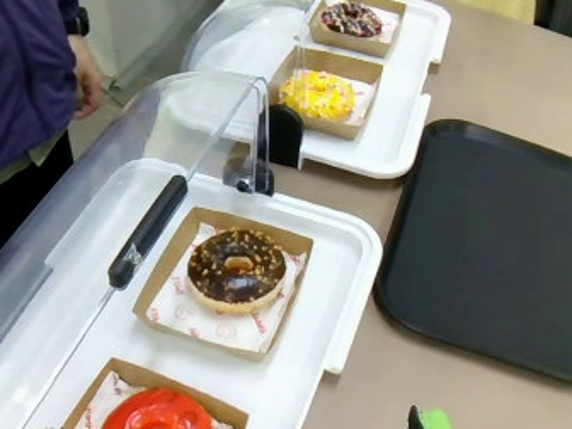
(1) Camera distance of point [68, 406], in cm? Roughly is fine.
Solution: 49
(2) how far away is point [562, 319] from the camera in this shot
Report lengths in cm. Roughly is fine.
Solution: 60
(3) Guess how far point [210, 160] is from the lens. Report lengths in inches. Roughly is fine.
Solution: 28
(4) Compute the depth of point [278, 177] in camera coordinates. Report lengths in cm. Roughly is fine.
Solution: 71
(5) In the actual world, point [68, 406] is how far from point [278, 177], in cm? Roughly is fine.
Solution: 35
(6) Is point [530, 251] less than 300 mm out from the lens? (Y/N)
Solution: N
